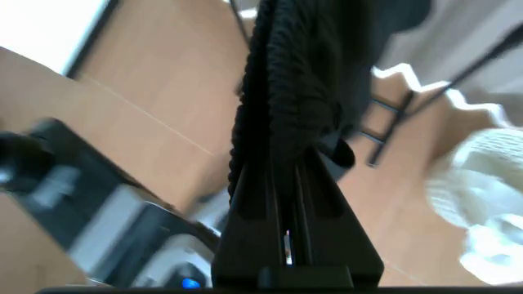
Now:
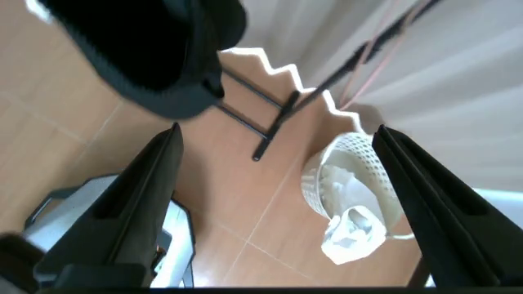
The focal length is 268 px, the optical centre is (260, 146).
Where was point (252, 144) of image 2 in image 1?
[365, 149]
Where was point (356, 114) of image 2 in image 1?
[494, 105]
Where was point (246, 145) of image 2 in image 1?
[358, 151]
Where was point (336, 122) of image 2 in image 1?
[465, 118]
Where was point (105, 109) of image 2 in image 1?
[230, 126]
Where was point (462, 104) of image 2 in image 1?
out of view
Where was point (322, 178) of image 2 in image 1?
[456, 184]
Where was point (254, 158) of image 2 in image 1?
[368, 163]
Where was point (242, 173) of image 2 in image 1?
[357, 179]
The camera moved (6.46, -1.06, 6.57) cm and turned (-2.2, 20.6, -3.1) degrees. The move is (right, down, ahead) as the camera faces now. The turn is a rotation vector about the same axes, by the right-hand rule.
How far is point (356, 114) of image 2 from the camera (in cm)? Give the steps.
Match in image 1: (494, 105)
Lens distortion: small
Corrected for the turn = (494, 105) rotated by (2.2, -20.6, 3.1) degrees = (363, 111)
Disparity in x = 363 − 356 = 7 px, too small to triangulate
Depth ≈ 136.8 cm
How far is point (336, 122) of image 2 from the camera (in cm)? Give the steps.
Match in image 1: (465, 118)
Lens distortion: small
Corrected for the turn = (465, 118) rotated by (2.2, -20.6, 3.1) degrees = (343, 120)
Disparity in x = 343 − 336 = 7 px, too small to triangulate
Depth ≈ 137.4 cm
